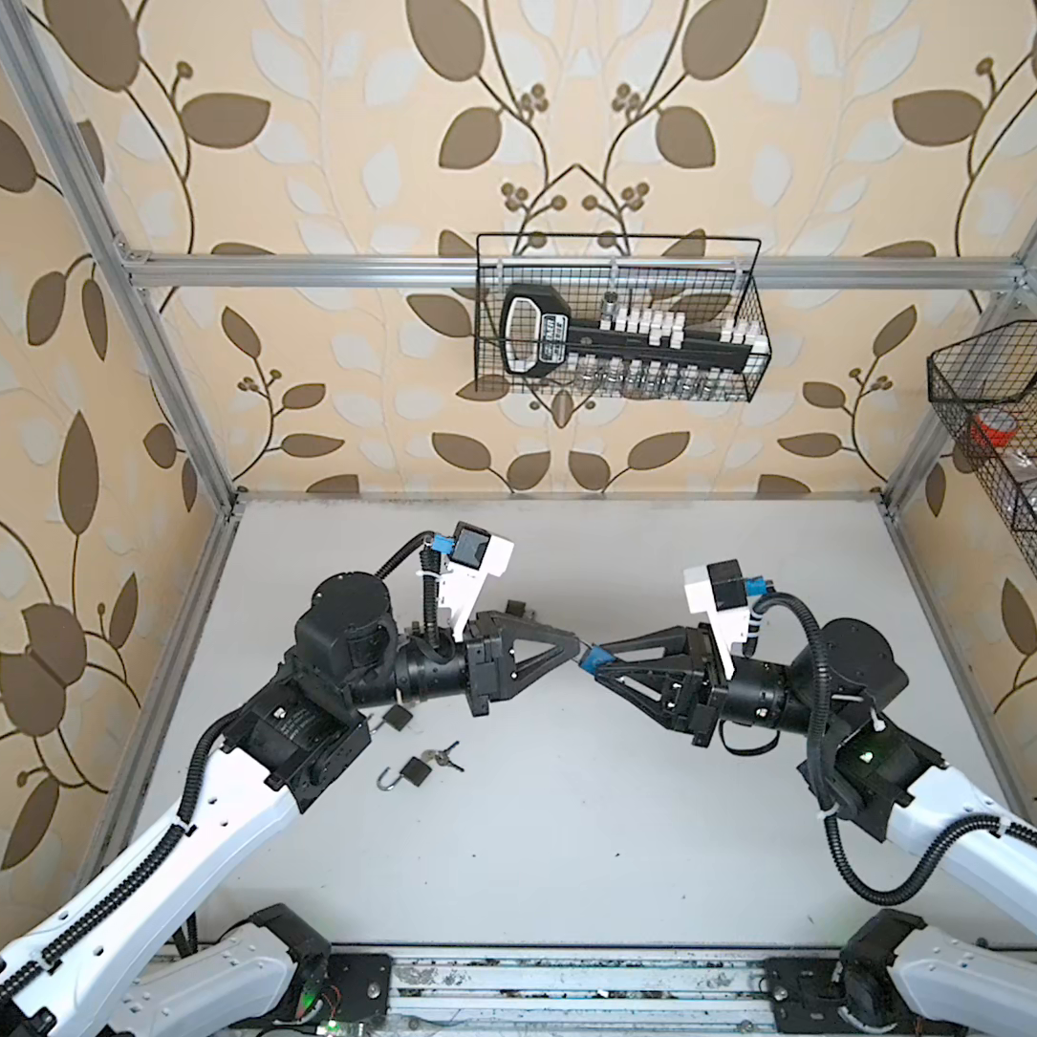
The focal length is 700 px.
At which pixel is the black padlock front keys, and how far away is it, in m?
(417, 770), 0.915 m
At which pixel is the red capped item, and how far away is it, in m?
(987, 425), 0.883 m
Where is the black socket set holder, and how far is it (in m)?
(540, 333), 0.858 m
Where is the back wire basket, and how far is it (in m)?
(558, 317), 0.840 m
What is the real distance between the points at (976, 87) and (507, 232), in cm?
55.1
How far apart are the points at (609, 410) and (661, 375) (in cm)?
24.1
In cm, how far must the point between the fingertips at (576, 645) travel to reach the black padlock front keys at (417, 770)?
40.9
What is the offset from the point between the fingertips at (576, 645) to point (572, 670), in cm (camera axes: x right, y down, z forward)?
-0.4, 2.1, 0.0
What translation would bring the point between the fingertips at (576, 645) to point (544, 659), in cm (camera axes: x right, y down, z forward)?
-2.8, 1.2, -0.1
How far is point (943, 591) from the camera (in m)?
1.151
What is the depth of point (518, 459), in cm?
120.5
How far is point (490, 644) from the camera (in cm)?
54.1
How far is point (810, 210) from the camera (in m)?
0.889
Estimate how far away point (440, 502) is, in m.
1.227
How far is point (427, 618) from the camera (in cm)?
53.9
